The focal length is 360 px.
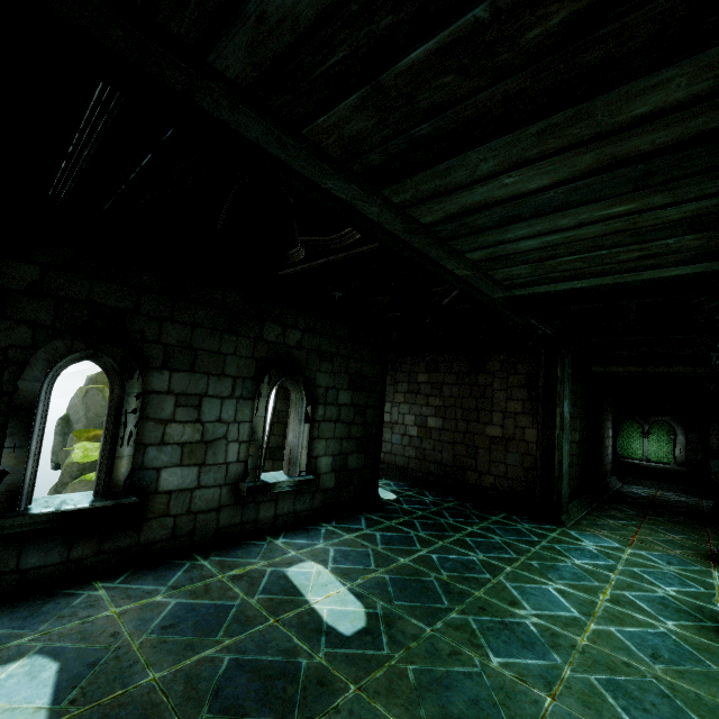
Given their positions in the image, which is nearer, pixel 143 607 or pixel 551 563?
pixel 143 607

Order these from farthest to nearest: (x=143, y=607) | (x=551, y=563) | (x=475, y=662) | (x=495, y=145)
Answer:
(x=551, y=563) > (x=143, y=607) > (x=475, y=662) > (x=495, y=145)

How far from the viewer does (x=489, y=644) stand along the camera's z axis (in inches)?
155

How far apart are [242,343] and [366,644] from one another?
4565 millimetres

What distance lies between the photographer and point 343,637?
383 cm

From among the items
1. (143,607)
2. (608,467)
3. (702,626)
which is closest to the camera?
(143,607)

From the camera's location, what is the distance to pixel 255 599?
14.4 feet

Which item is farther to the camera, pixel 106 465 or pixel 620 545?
pixel 620 545

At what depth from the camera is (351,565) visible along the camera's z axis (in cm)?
550

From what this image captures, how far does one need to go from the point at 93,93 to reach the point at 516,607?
6934 mm

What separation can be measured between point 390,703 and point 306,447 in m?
4.49

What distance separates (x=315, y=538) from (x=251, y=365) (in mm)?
3282

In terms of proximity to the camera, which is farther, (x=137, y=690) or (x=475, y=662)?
(x=475, y=662)

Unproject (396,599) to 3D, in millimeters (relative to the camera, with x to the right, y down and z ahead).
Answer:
(474, 3112, 4664)

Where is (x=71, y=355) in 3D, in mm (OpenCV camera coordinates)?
(-3541, -48, 4418)

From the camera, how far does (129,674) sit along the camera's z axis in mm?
3111

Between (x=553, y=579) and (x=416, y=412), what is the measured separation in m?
6.61

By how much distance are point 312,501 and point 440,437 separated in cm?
524

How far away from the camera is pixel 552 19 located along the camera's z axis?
1.68 metres

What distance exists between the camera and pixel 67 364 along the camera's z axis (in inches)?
178

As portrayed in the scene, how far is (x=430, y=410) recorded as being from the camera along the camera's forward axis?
11.6 meters

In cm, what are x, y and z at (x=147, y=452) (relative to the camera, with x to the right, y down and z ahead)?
(-300, 131, 509)

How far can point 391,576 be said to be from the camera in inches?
207
